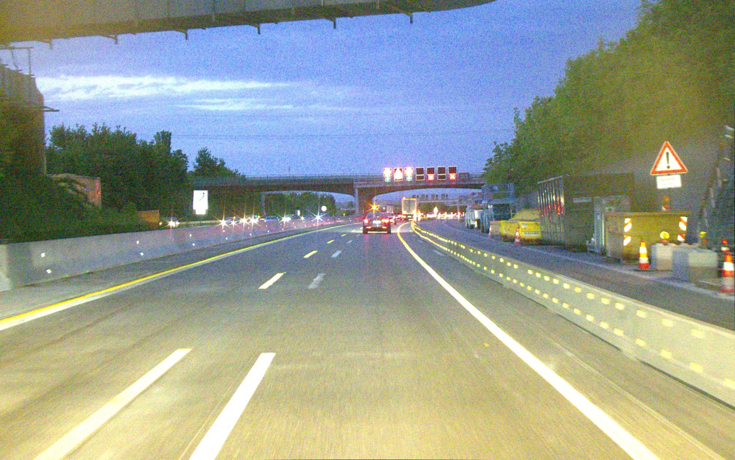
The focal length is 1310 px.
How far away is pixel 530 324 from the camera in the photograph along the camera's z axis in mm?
17301

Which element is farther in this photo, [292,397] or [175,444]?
[292,397]

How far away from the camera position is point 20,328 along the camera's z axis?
651 inches

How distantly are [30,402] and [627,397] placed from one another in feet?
15.6

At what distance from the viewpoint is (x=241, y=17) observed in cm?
2416

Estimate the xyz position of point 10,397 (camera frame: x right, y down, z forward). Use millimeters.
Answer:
(-2865, 1381, 10591)

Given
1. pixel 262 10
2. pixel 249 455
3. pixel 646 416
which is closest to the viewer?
pixel 249 455

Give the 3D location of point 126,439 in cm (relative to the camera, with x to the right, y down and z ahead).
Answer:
(-156, 139, 858)

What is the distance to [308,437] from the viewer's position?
8.74 meters

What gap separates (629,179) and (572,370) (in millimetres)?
34065

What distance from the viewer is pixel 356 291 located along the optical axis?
24.2 metres

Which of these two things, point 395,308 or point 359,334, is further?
point 395,308

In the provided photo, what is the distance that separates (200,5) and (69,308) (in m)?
6.94

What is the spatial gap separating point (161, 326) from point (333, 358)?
433 centimetres

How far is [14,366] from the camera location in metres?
12.7

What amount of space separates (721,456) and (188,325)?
10.1 meters

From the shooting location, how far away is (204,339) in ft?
50.4

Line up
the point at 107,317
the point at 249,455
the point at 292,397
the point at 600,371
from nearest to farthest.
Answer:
the point at 249,455
the point at 292,397
the point at 600,371
the point at 107,317

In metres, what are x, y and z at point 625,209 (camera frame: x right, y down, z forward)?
(8.31, -0.51, 41.88)

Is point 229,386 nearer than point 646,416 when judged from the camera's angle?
No

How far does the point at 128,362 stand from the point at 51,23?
44.0 feet

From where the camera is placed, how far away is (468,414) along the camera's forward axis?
9.81 metres

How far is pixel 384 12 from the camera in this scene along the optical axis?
78.7 ft
